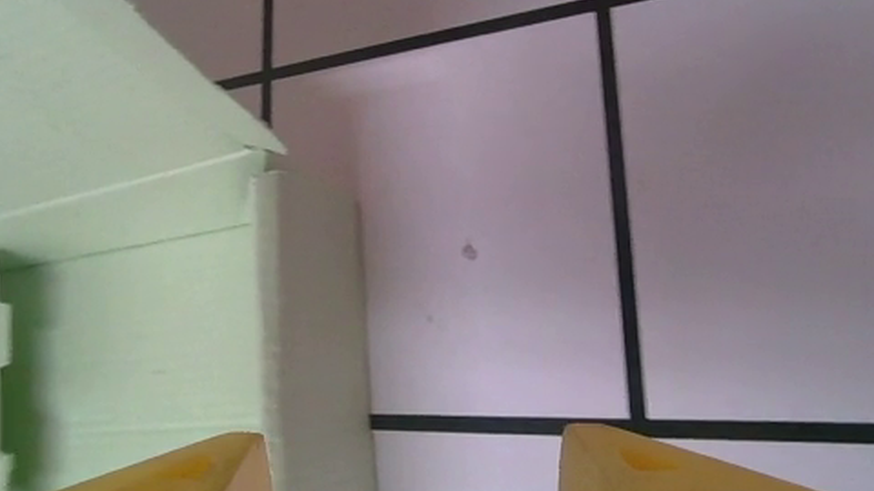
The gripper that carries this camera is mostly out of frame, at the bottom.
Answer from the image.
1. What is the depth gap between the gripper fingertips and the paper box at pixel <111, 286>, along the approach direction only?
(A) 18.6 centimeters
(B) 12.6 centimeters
B
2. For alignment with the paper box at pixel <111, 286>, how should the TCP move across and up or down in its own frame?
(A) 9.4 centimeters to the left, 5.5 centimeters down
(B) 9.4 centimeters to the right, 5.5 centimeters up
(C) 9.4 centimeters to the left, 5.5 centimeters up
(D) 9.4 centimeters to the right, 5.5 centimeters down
A
